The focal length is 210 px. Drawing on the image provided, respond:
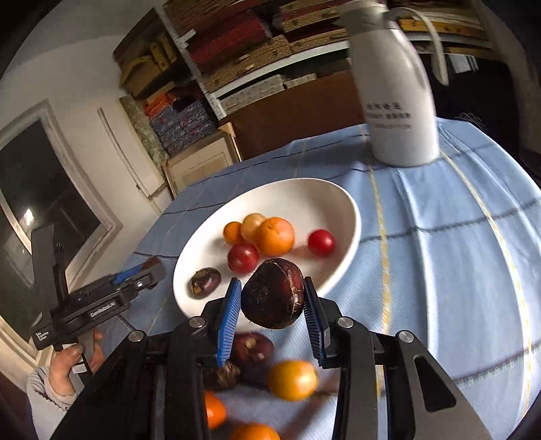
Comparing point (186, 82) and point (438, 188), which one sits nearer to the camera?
point (438, 188)

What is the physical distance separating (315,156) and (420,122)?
0.841 ft

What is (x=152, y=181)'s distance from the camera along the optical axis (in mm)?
1348

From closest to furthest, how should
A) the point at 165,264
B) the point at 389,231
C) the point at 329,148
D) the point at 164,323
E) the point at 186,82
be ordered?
the point at 389,231
the point at 164,323
the point at 165,264
the point at 329,148
the point at 186,82

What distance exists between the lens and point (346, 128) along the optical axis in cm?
50.2

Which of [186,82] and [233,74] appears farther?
[186,82]

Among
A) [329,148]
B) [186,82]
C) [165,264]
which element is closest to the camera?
[165,264]

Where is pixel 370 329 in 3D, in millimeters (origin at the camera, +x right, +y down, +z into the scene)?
(84, 84, 149)

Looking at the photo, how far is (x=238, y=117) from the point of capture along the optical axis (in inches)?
43.21

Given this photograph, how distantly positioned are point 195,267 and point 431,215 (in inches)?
13.05

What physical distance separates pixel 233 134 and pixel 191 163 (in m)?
0.366

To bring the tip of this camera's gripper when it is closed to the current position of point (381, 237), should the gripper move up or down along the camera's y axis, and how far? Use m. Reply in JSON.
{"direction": "up", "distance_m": 0.029}

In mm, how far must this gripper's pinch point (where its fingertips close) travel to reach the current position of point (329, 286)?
57

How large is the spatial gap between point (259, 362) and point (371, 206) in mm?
232

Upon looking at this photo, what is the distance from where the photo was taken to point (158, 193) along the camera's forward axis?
140.0cm

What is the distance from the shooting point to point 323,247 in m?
0.208

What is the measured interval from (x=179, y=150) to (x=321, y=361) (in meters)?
1.592

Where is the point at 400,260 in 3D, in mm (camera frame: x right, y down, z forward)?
(132, 30, 183)

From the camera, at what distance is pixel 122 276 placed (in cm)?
20.1

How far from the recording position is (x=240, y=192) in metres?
0.472

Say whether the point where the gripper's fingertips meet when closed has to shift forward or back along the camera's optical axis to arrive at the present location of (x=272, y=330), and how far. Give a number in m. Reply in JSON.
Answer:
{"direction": "forward", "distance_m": 0.061}

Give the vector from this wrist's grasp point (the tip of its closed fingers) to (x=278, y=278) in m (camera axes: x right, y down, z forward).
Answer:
(0.003, -0.010, -0.018)

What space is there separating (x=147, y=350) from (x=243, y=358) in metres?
0.108

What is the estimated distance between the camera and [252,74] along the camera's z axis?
0.902 m

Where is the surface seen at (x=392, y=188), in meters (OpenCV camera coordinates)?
(0.177, -0.062, 0.266)

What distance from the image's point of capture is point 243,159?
4.096 ft

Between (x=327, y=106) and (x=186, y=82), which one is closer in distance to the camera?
(x=327, y=106)
